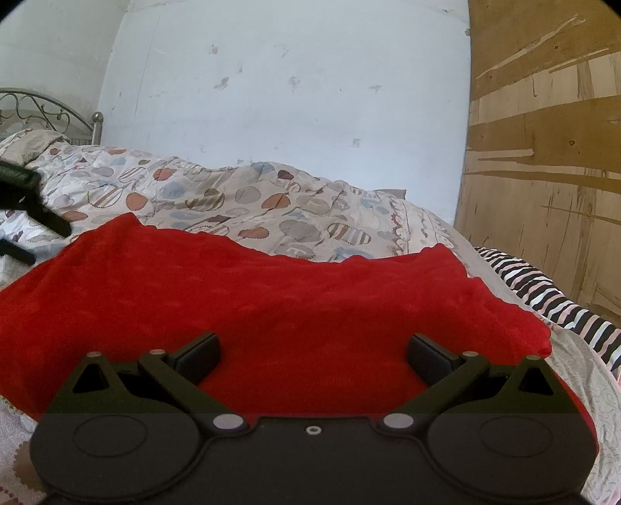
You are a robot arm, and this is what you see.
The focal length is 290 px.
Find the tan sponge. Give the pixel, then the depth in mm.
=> Not in this picture
How far apart, point to point, are the wooden panel at pixel (543, 175) and the spot at (176, 157), in mm? Digits only.
=> 1167
Give me the range from the camera to the black-and-white striped cloth. (Unit: mm) Digits only.
=> 447
Give the pixel coordinates of a white wall.
=> (290, 97)
For the spot at (162, 417) and the patterned duvet at pixel (233, 202), whose distance to the camera is larger?
=> patterned duvet at pixel (233, 202)
